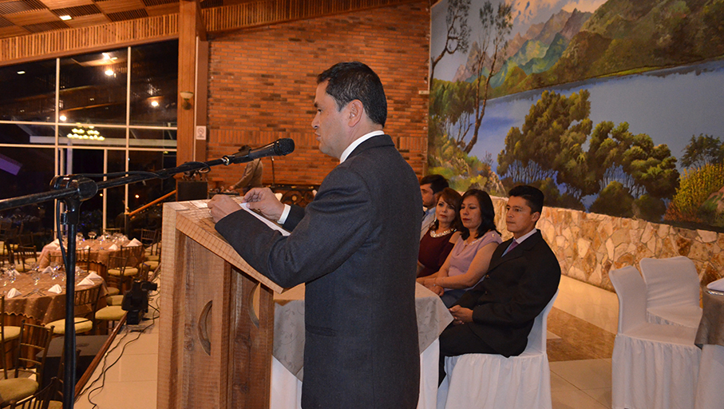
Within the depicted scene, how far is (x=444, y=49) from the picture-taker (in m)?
11.4

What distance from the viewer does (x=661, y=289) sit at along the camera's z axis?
4.11m

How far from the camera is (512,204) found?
119 inches

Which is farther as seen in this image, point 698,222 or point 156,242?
point 156,242

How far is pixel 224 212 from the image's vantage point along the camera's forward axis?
132 cm

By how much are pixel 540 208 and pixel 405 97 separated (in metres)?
9.08

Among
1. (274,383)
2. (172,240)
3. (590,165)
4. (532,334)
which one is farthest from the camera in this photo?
(590,165)

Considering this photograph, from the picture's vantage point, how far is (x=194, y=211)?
55.1 inches

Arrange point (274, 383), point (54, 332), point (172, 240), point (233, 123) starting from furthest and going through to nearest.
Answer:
point (233, 123) > point (54, 332) > point (274, 383) > point (172, 240)

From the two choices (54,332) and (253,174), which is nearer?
(54,332)

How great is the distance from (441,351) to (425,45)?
10107 millimetres

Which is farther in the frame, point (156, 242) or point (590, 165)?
point (156, 242)

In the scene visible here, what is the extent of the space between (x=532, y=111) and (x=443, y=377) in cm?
641

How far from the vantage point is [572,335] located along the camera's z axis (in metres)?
4.97

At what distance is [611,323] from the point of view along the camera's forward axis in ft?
17.6

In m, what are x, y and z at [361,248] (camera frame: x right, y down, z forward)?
(0.00, 0.11, 1.30)

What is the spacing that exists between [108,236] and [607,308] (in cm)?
695

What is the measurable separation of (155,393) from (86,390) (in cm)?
46

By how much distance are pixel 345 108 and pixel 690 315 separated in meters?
3.76

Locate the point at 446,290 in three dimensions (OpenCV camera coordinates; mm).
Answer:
(572, 581, 3473)

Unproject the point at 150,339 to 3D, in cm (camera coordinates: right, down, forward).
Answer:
(-190, 121, 461)

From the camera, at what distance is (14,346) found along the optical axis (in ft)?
13.5

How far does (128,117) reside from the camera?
36.8 feet
